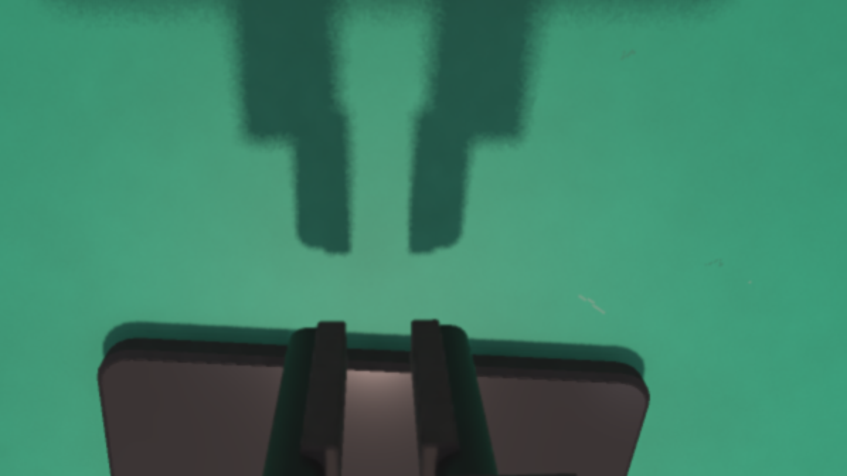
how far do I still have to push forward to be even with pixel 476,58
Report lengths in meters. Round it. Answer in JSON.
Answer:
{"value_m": 0.02}
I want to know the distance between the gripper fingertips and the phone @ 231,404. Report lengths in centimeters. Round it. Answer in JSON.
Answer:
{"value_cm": 5}
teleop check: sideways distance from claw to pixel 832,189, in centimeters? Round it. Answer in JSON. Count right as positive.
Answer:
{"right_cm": 11}
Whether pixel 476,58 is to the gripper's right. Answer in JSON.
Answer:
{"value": true}
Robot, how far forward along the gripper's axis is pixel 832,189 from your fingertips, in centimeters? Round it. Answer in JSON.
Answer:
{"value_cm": 2}
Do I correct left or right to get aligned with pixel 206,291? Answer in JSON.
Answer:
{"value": "left"}
